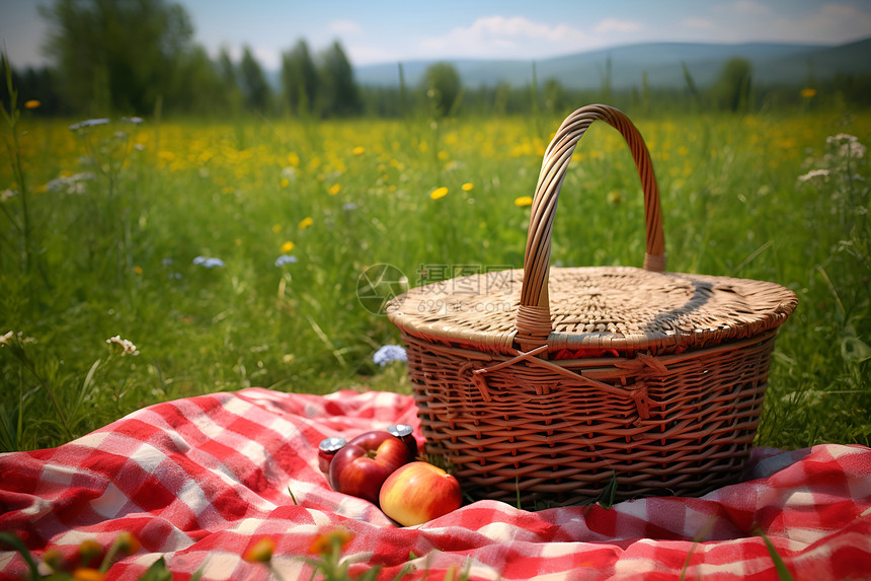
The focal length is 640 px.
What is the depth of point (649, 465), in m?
0.59
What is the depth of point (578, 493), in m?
0.61
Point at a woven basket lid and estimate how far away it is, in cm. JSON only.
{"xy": [597, 309], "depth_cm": 63.6}
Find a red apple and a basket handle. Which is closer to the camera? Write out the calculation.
Red apple: at (367, 463), depth ≈ 66.6 cm
Basket handle: at (547, 210), depth ≈ 54.9 cm
Depths: 54.9 < 66.6
Closer to the camera: basket handle
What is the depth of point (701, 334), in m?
0.54
